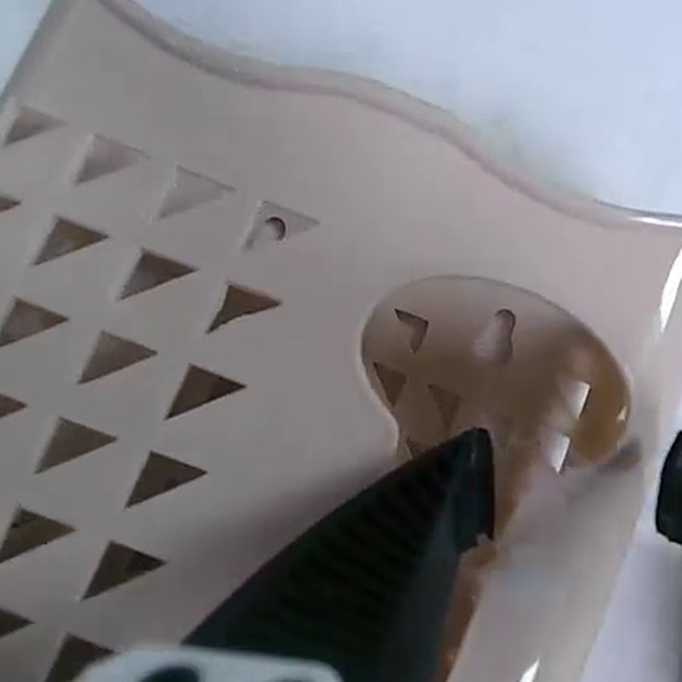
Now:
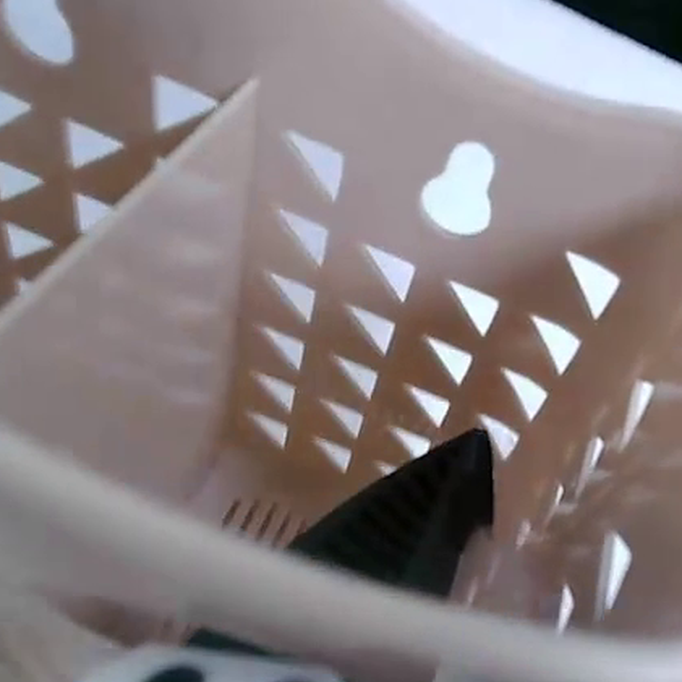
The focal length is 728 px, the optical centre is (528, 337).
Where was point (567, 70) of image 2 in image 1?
out of view
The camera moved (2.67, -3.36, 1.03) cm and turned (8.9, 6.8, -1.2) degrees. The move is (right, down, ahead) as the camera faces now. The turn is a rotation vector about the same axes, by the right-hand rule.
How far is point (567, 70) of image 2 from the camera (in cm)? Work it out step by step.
In image 1: out of view, so can't triangulate
Depth ≈ 25.0 cm
